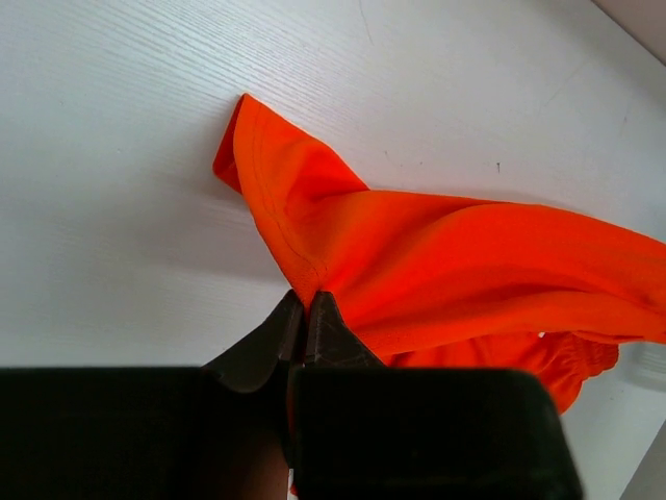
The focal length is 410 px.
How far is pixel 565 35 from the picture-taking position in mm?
374

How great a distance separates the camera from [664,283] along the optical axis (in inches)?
15.26

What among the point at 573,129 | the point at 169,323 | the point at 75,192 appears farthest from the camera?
the point at 573,129

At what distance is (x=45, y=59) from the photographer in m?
0.244

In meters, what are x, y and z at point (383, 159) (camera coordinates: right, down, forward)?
(0.050, -0.080, 0.347)

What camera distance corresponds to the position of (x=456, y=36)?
0.336 m

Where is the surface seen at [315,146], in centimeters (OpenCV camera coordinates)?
(-0.7, -8.2, 31.1)

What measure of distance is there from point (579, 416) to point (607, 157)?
1.251 feet

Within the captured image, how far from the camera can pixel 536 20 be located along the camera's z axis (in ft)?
1.173

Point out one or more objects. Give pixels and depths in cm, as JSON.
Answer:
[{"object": "shorts", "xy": [437, 266], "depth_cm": 32.0}]

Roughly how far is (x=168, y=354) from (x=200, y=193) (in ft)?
0.445

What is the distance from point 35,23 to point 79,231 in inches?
5.00

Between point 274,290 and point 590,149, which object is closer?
point 274,290

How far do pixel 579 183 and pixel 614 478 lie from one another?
58.1cm

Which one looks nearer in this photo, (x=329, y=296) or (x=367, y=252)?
(x=329, y=296)

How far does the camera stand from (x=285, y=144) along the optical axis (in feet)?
0.974

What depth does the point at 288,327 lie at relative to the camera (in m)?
0.104

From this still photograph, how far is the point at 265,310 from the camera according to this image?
0.352 meters
